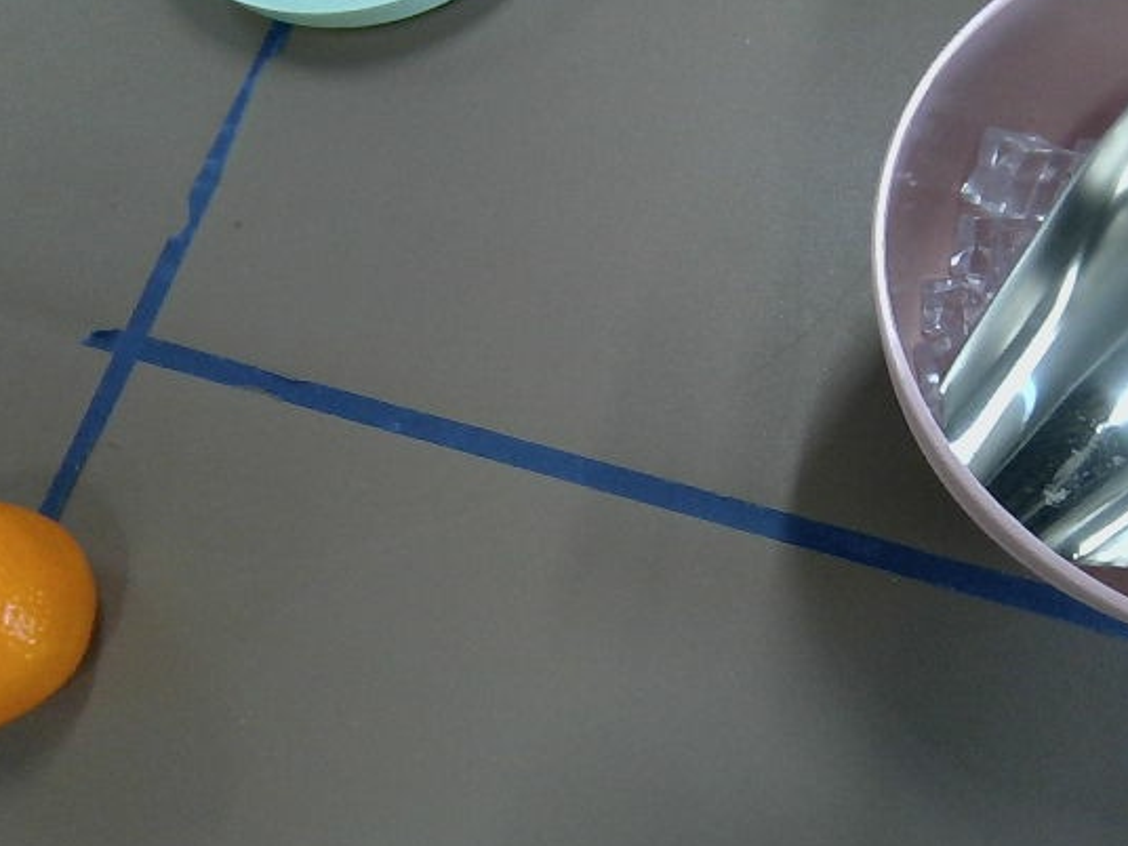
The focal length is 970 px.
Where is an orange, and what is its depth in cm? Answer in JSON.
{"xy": [45, 600], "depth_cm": 31.2}
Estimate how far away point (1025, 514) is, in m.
0.261
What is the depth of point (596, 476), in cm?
33.9
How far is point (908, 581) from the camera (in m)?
0.320
